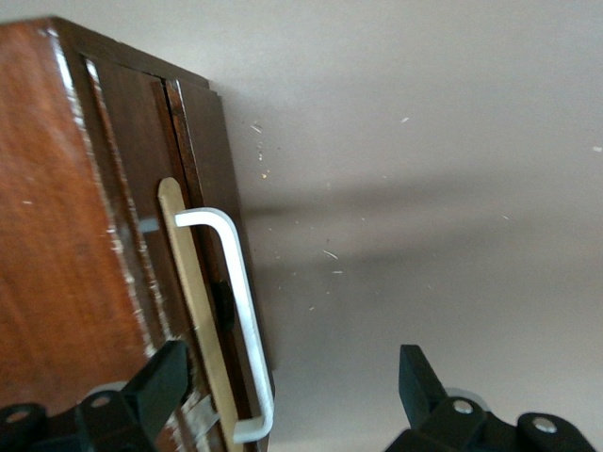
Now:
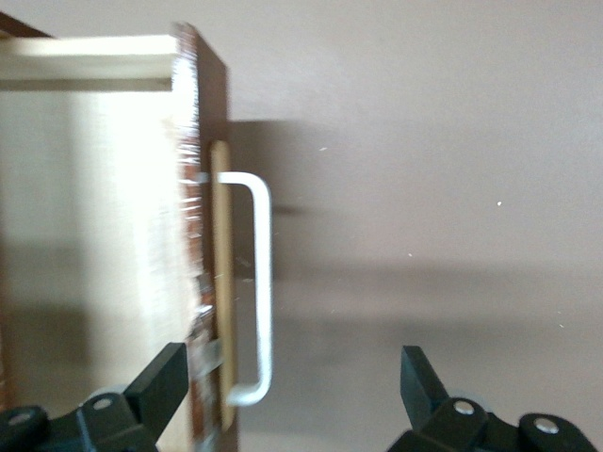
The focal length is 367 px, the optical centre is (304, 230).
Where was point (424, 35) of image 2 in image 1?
out of view
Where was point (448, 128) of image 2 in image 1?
[538, 75]
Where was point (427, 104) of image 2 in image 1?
[514, 50]
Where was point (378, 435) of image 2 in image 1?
[481, 391]
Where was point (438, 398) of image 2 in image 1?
on the gripper
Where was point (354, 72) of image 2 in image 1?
[431, 24]
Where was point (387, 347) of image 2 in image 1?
[485, 310]
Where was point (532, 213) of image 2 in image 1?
out of view
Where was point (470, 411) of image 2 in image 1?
on the gripper
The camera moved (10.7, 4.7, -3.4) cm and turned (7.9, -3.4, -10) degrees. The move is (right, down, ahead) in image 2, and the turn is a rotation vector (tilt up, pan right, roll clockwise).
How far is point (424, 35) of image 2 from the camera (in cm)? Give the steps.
Same point in image 1: out of view, so can't triangulate
Depth ≈ 35.4 cm
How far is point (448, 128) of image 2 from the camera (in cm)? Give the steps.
Same point in image 1: (538, 75)
Lens distortion: small
Corrected for the turn = (538, 75) rotated by (-7.9, 3.4, 10) degrees = (579, 170)
Disparity in x = 579 − 448 = 131 px
Pixels from centre = 579 − 304 = 275 px
Depth = (focal length × move right − pixels from centre × move ahead) ÷ disparity = (367 × 10.7 − 275 × (-3.4)) ÷ 131 = (3926.9 − (-935)) ÷ 131 = 4861.9 ÷ 131 = 37.1 cm
